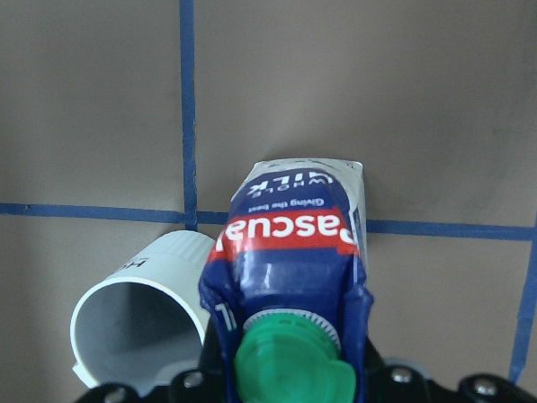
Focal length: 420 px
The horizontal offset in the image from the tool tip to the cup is 3.6 in to the left.
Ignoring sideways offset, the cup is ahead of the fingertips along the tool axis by 5.3 in.
